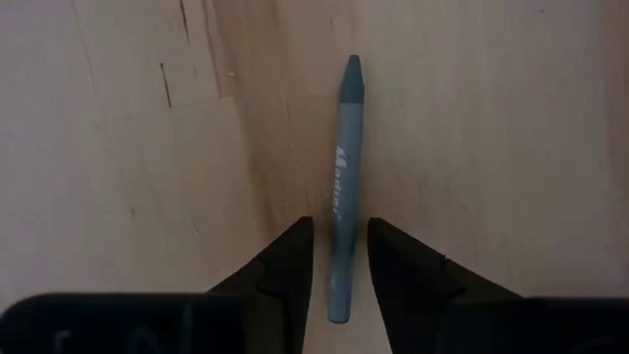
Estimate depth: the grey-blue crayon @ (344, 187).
10.8 centimetres.
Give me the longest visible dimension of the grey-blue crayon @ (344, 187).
It comes to about 9.2 centimetres.
